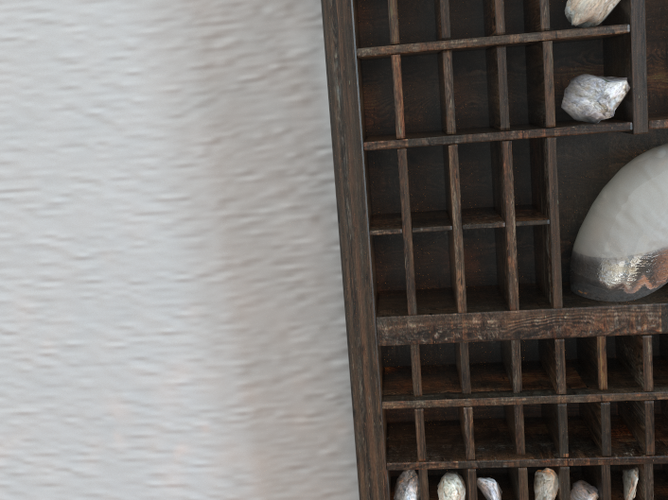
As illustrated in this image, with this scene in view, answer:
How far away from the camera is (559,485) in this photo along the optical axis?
0.42 m

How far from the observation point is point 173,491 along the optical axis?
1.62ft

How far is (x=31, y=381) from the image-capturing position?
49 centimetres

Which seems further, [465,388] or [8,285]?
[8,285]

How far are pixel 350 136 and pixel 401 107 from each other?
1.1 inches

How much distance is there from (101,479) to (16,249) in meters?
0.14

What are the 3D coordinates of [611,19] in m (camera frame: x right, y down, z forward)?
(0.13, -0.11, 0.40)

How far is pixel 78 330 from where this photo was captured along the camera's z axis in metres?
0.48

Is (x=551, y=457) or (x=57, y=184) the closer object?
(x=551, y=457)

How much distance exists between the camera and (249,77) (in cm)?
46

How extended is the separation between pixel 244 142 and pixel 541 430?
0.22 meters

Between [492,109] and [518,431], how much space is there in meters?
0.16

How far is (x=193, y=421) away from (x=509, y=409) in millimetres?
179

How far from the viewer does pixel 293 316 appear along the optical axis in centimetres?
47

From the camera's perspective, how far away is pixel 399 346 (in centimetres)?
46

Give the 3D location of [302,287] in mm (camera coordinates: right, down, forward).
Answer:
(-18, 21, 469)

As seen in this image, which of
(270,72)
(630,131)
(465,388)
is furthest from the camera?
(270,72)

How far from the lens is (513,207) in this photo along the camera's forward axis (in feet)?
1.27

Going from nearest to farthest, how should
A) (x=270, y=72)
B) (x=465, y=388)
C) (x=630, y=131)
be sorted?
(x=630, y=131) → (x=465, y=388) → (x=270, y=72)

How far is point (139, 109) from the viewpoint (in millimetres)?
462

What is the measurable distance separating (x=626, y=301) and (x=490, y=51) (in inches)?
5.2

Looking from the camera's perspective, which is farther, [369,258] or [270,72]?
[270,72]

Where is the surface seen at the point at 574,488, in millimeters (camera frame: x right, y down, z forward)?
(119, 118, 427)
